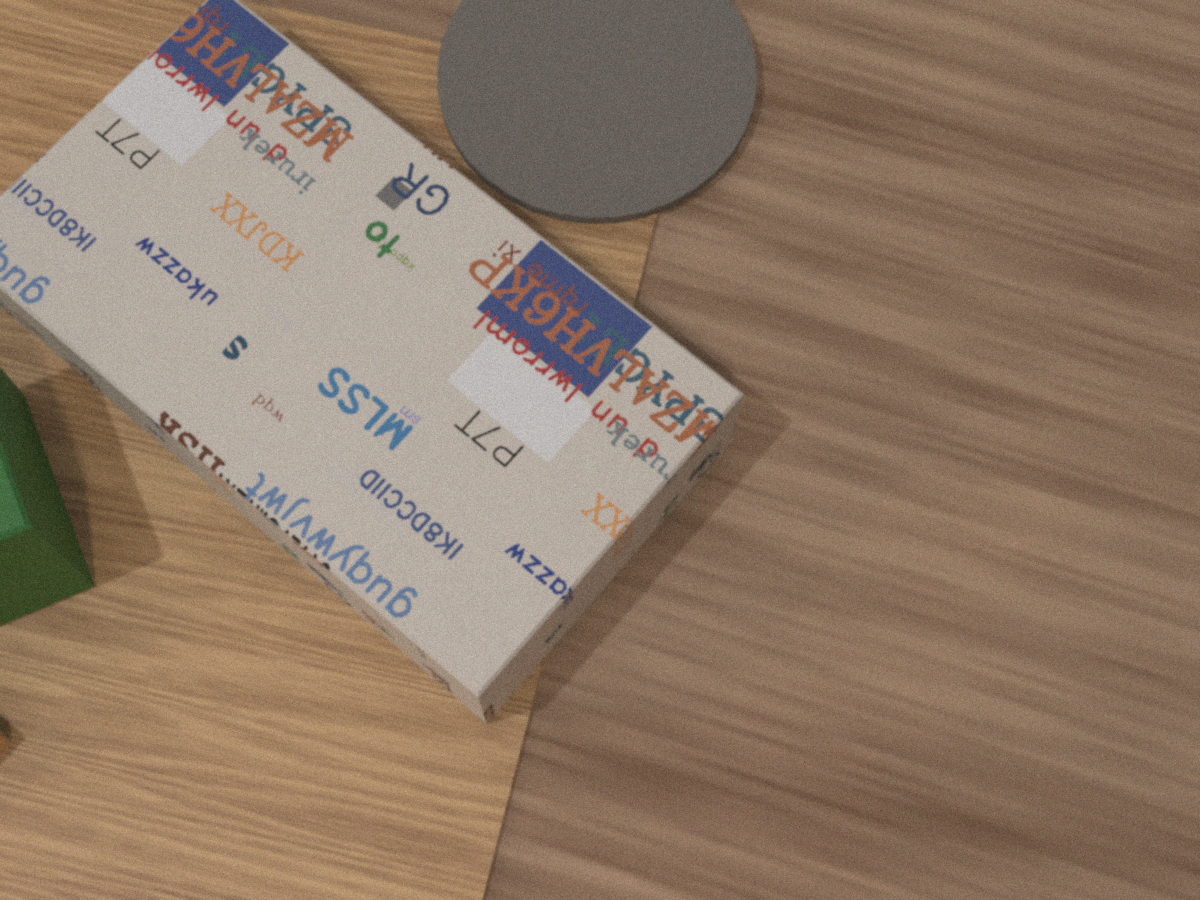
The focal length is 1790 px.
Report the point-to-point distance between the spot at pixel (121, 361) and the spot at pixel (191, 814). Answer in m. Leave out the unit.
0.113

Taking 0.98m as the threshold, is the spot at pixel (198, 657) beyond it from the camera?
No.

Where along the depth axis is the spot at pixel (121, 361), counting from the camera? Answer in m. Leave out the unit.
0.441

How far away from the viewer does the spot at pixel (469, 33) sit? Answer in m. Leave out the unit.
0.509

